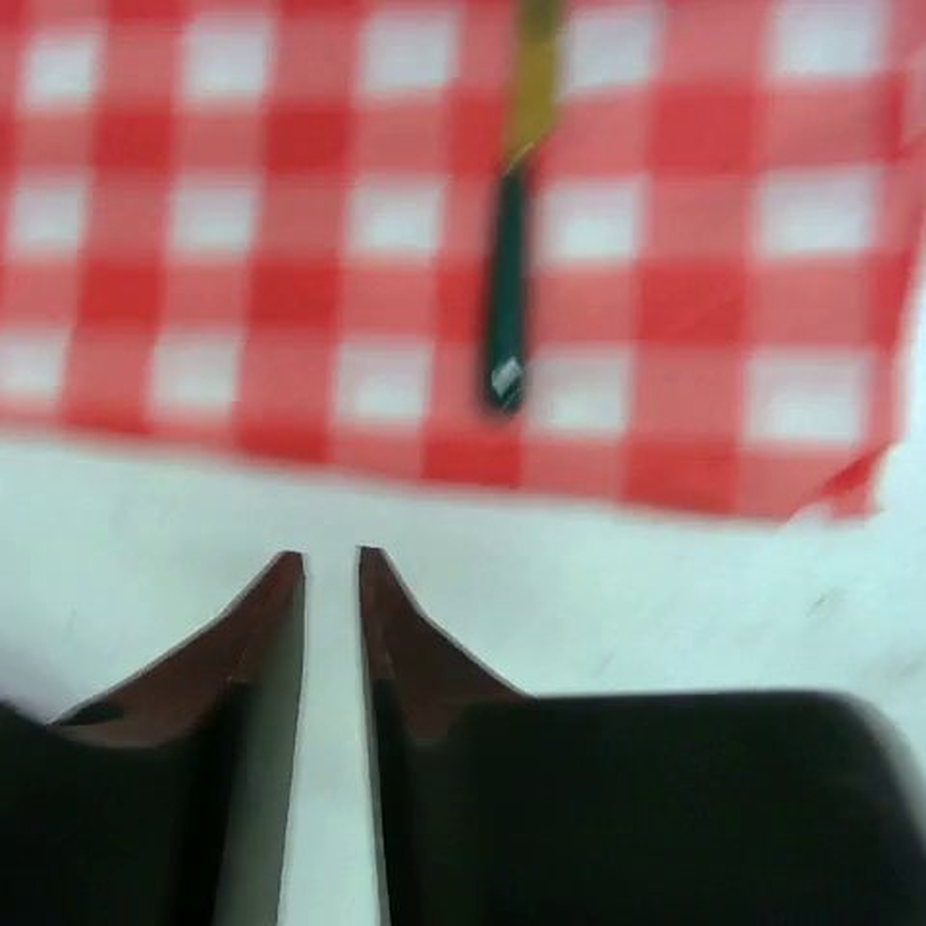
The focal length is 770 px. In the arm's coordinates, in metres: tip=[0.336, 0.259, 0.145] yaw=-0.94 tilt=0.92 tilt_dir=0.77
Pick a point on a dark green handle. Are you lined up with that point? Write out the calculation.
Dark green handle: pixel (508, 319)
Where the gripper would land, going straight down: (406, 534)
Offset right in the picture ~ 0.036 m
Offset up in the picture ~ 0.068 m
Picture right, in the arm's axes = (cos(yaw), sin(yaw)) = (cos(-0.94), sin(-0.94)) = (0.590, -0.808)
Picture up, in the arm's axes = (-sin(yaw), cos(yaw)) = (0.808, 0.590)
Move = offset right * picture right + offset up * picture up = 0.036 * (0.590, -0.808) + 0.068 * (0.808, 0.590) = (0.076, 0.011) m
Goal = tip + move = (0.336, 0.259) + (0.076, 0.011) = (0.412, 0.270) m
Distance to move = sqrt(0.076**2 + 0.011**2) = 0.077 m
Lined up (within 0.02 m)? 0.077 >= 0.02, so no
